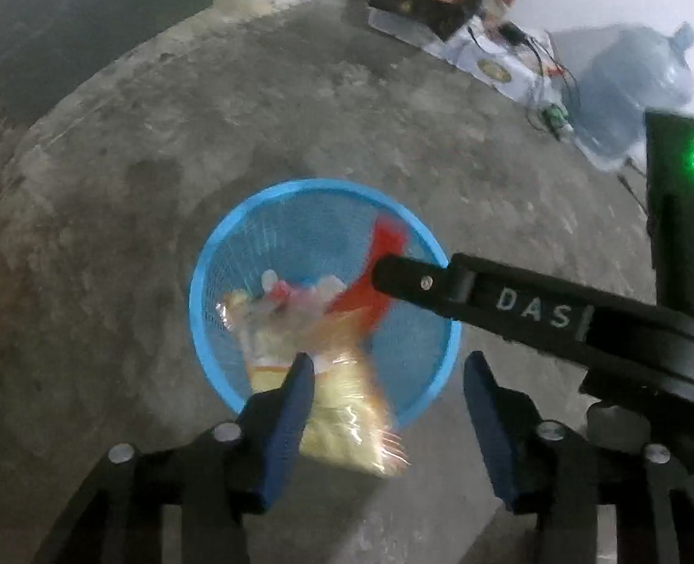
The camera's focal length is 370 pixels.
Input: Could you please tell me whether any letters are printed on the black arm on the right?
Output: Yes, there are white letters printed on the black arm.
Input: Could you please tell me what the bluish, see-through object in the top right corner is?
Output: It appears to be a large plastic water bottle.
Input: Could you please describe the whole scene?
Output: A gripper with dark fingers is over a round blue mesh basket standing on a grey concrete floor. A shiny, yellowish plastic packet is at the basket's near edge, and there is something red and other small items inside. In the background there are cables, a large bluish plastic bottle and some boxes or packaging.
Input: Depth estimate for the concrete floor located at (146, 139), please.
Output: 57.6 centimetres
